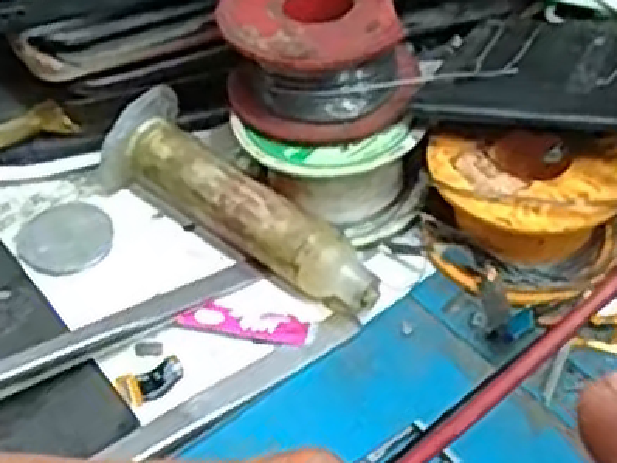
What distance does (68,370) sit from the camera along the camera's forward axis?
0.865 ft

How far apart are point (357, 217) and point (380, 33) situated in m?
0.05

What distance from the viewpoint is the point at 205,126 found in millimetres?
326

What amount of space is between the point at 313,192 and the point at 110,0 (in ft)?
0.26

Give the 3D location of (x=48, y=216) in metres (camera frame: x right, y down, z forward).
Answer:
(-0.074, -0.004, 0.309)

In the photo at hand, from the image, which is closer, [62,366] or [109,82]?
[62,366]

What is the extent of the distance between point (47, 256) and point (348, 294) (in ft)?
0.28

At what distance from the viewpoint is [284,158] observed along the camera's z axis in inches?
11.09

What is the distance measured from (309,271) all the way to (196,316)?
32mm

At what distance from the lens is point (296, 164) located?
0.925 feet

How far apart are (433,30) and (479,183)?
8.4 centimetres

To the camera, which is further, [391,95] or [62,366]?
[391,95]

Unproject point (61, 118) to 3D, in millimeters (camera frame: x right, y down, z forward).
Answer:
(-72, -33, 318)

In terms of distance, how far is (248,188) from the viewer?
286 mm

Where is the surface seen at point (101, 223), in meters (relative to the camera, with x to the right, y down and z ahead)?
(-0.059, -0.002, 0.306)

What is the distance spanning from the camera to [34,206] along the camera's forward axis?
312 mm

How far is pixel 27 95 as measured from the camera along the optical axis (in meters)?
0.31

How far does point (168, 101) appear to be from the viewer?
31.4cm

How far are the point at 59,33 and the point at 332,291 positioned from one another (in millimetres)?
106

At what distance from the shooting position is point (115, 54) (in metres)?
0.30
